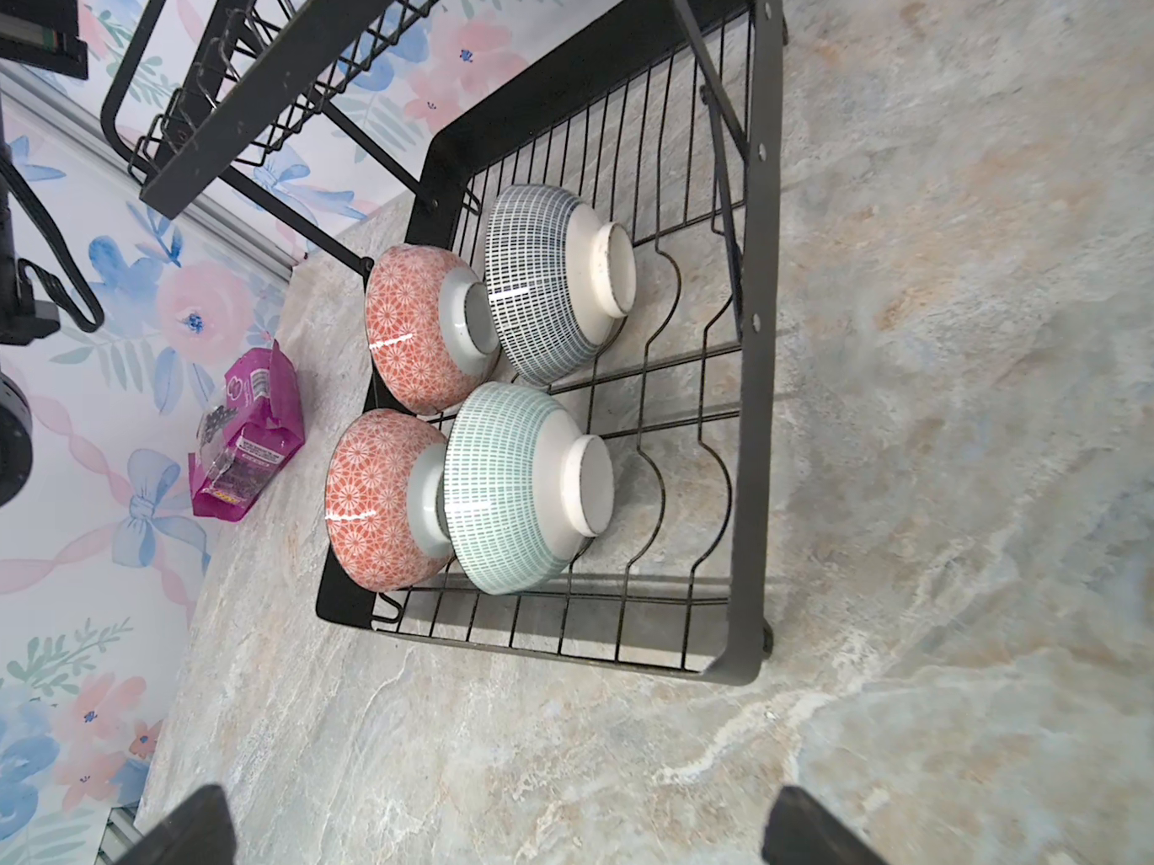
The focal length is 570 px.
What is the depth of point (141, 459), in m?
0.730
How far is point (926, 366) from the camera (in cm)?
26.9
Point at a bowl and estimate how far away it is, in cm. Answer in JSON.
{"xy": [526, 472], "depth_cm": 28.1}
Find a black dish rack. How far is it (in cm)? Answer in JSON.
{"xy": [617, 121], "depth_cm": 45.6}
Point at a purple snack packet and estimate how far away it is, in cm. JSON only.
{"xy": [251, 429], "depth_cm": 61.4}
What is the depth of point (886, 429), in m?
0.272
